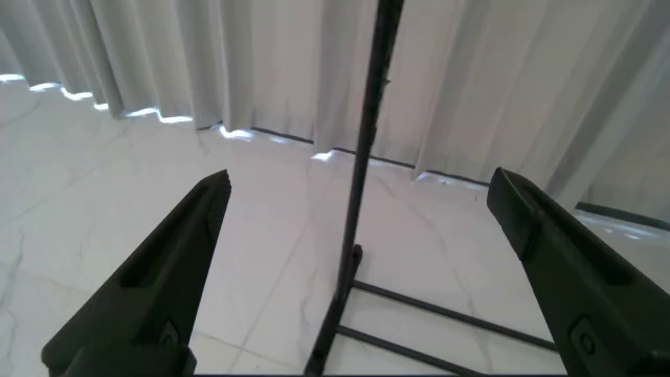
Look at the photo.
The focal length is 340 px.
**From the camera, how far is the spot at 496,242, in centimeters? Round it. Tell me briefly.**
In camera coordinates, the spot at 496,242 has a depth of 112 cm.

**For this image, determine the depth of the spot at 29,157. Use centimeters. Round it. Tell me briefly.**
From where the picture was taken, the spot at 29,157 is about 122 cm away.

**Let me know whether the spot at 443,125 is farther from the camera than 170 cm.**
No

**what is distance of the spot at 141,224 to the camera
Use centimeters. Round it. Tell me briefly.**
From the lens, the spot at 141,224 is about 103 cm away.

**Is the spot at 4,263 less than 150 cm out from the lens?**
Yes

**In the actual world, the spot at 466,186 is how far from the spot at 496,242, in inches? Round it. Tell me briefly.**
A string stretched from the spot at 466,186 to the spot at 496,242 would measure 11 in.

